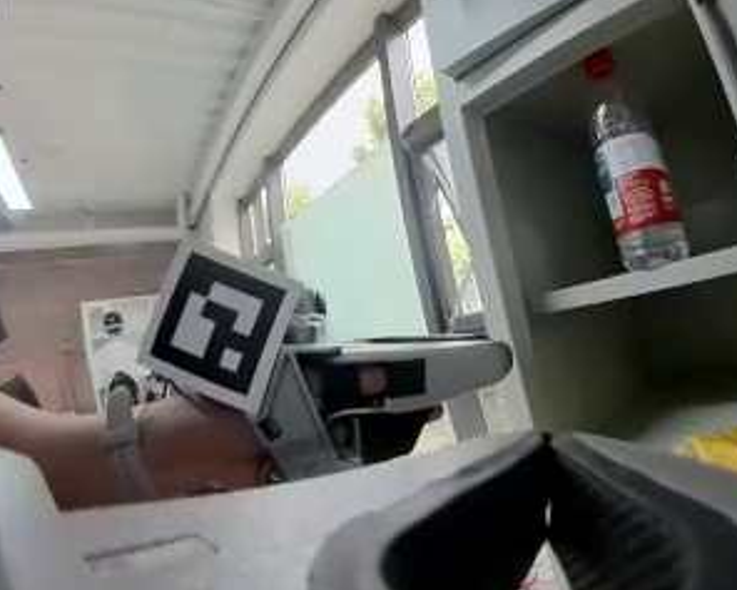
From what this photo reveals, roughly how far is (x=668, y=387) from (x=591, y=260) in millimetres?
257

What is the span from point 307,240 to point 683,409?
7.935ft

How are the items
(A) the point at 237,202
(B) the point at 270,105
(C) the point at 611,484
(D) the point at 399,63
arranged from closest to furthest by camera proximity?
(C) the point at 611,484, (D) the point at 399,63, (B) the point at 270,105, (A) the point at 237,202

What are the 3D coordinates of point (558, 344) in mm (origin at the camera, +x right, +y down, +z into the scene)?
(208, 62, 388)

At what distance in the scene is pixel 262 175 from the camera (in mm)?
3170

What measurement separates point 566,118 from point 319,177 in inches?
81.70

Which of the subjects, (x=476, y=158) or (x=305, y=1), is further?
(x=305, y=1)

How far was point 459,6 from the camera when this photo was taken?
31.6cm

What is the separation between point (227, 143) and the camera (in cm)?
286.5

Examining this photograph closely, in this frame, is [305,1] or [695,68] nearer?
[695,68]

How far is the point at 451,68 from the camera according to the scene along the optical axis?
1.112ft

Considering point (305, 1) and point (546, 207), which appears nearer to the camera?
point (546, 207)

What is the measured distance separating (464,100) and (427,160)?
3.934 feet

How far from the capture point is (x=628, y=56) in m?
0.277

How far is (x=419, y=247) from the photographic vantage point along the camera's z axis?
148.5 cm

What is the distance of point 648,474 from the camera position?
0.062m

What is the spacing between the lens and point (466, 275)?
1432mm

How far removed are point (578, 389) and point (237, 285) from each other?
0.384m

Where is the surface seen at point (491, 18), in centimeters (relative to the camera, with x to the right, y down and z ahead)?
(9.3, -25.9, 28.8)

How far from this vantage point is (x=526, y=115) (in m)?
0.421

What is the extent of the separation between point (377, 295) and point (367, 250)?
231 millimetres

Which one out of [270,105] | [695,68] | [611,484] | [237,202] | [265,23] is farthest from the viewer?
[237,202]

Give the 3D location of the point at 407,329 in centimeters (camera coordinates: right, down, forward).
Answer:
(17.1, 16.1, 178.0)
